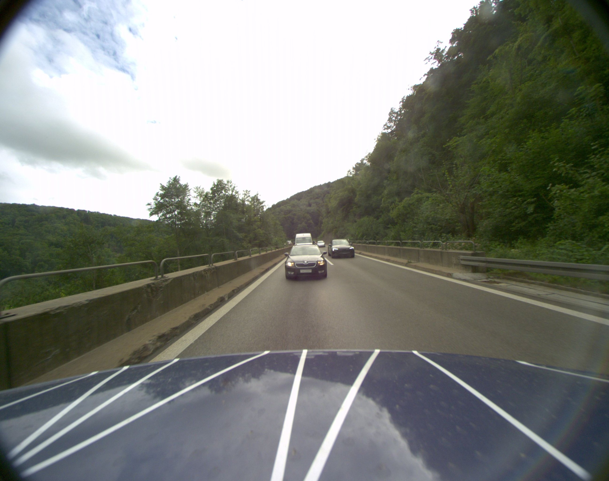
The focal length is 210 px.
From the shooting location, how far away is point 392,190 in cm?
3505

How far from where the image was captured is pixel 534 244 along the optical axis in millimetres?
9512

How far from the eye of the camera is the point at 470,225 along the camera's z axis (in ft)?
44.0

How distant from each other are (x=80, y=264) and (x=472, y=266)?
57.3 m

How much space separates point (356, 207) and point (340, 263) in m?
41.4

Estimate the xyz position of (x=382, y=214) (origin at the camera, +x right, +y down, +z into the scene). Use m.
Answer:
(14.09, -5.16, 39.15)

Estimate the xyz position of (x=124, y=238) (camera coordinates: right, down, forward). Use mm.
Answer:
(-34888, -875, 41180)

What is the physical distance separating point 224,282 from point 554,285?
31.7 ft

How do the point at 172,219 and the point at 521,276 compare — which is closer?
the point at 521,276

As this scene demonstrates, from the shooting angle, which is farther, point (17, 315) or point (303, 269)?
point (17, 315)

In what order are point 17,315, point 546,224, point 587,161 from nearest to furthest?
point 587,161 → point 546,224 → point 17,315

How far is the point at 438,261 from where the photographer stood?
9632 millimetres

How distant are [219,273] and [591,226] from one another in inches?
464

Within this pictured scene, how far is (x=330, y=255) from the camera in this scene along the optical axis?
20.1 meters

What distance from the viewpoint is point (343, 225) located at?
5405cm

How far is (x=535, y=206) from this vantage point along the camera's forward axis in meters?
9.50

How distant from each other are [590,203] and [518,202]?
3.71 metres

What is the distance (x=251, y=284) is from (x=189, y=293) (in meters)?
3.43

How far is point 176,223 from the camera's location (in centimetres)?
4687

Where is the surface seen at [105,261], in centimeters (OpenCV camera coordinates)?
(-4740, 429, 5062)

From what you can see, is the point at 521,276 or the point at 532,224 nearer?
the point at 521,276

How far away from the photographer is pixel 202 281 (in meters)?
6.09

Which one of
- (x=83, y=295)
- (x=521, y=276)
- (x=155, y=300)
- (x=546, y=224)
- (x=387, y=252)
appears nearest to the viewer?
(x=155, y=300)
